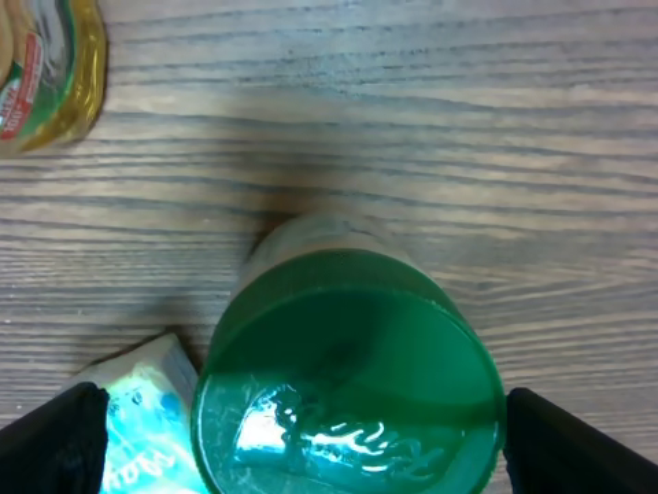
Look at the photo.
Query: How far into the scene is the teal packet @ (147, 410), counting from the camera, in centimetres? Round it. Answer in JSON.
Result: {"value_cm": 15}
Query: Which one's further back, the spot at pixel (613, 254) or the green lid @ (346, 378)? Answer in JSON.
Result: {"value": "spot at pixel (613, 254)"}
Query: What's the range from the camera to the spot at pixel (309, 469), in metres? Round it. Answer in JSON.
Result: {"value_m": 0.09}
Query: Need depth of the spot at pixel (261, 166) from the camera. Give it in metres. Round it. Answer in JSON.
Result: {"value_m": 0.16}
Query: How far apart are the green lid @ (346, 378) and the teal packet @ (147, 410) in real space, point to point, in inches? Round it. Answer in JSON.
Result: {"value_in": 4}
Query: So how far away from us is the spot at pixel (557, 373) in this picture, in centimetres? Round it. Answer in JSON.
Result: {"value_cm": 19}
